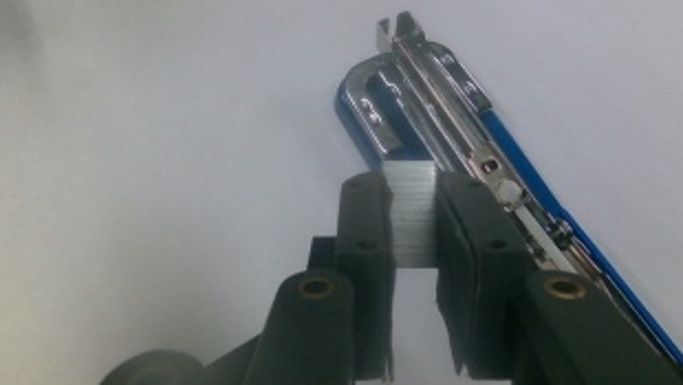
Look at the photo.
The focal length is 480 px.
Query: Looking at this photo, what's the depth of the open blue stapler seen at x=430, y=111? Reply in plain English.
Result: The camera is 17.8 cm from the open blue stapler seen at x=430, y=111.
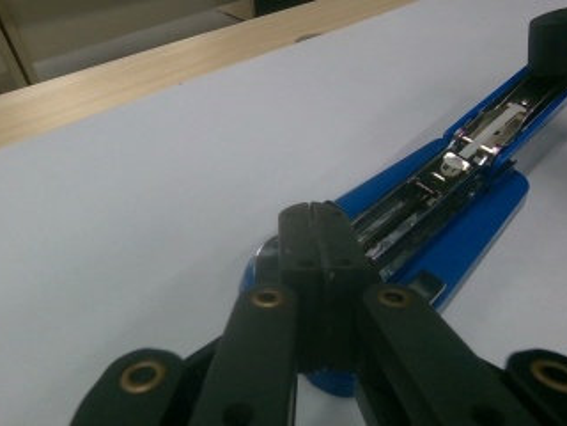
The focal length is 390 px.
Query: Looking at this photo, what's the depth of the surface at x=2, y=134? Reply in plain English.
Result: The camera is 23.2 cm from the surface at x=2, y=134.
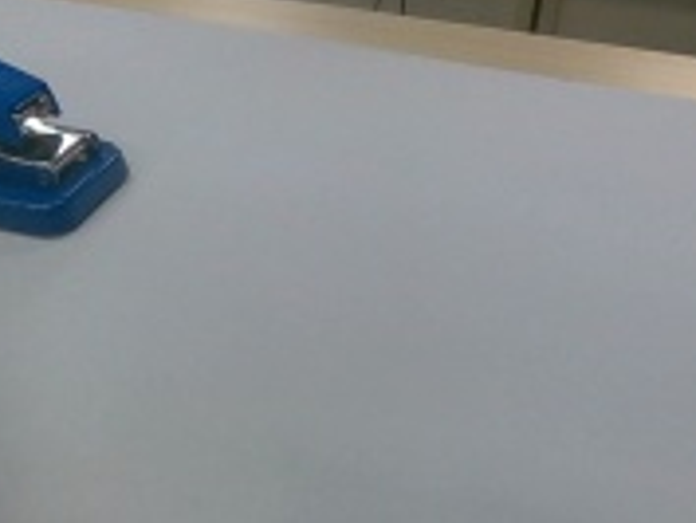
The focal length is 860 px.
Query: Looking at this photo, what's the depth of the surface at x=580, y=119? Reply in plain English.
Result: The camera is 34.3 cm from the surface at x=580, y=119.
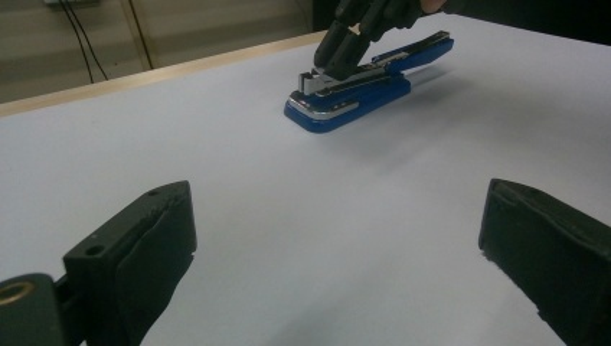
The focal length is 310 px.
Query: Looking at this photo, what's the depth of the open blue stapler seen at x=353, y=90? Reply in plain English.
Result: The camera is 28.6 cm from the open blue stapler seen at x=353, y=90.
